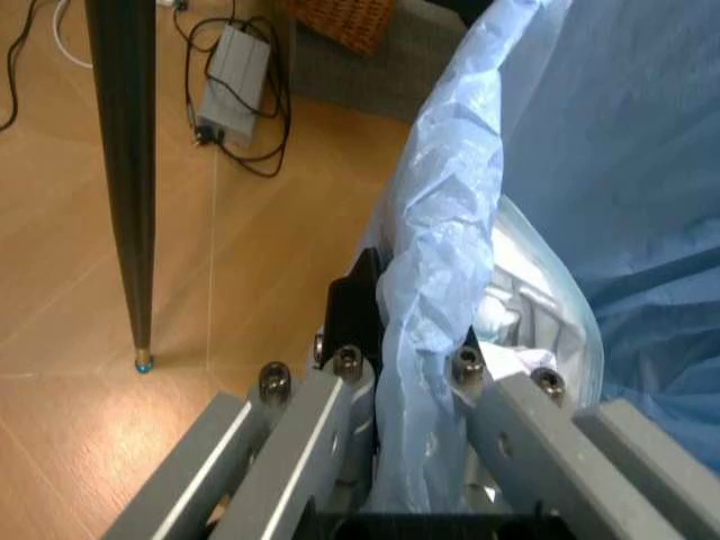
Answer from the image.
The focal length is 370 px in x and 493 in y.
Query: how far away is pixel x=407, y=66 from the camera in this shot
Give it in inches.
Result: roughly 43.3 inches
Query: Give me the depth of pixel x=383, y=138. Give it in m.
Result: roughly 1.142 meters
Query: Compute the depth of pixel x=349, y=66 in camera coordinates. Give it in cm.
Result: roughly 105.7 centimeters
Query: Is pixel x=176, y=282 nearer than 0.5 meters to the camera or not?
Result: nope
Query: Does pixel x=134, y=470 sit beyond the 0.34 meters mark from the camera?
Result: yep
